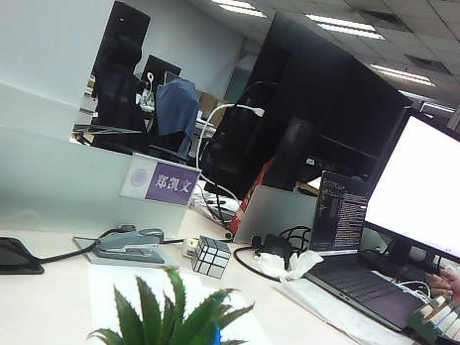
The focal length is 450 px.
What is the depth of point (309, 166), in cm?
134.1
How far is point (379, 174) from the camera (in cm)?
130.9
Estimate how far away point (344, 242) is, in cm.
125.9
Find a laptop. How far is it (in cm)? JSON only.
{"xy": [354, 245], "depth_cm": 130.8}
